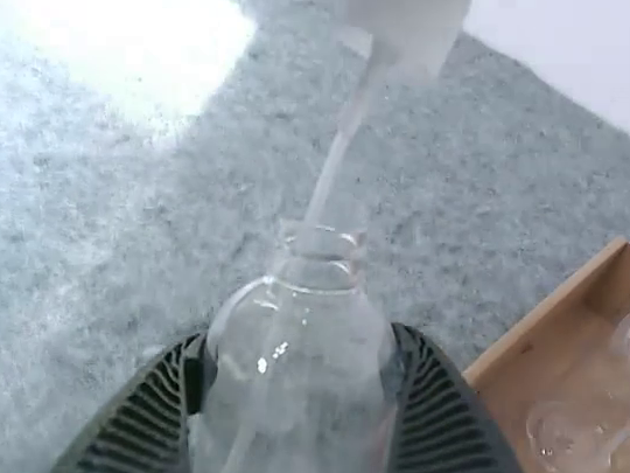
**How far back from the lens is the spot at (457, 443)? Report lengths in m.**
~0.089 m

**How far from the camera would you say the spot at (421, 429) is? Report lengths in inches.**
~3.7 in

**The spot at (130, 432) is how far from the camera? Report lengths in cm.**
~9.0 cm

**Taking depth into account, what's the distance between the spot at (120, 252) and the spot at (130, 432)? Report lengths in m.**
~0.218 m

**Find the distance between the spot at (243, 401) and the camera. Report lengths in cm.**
~11.9 cm

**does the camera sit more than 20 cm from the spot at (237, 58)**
yes

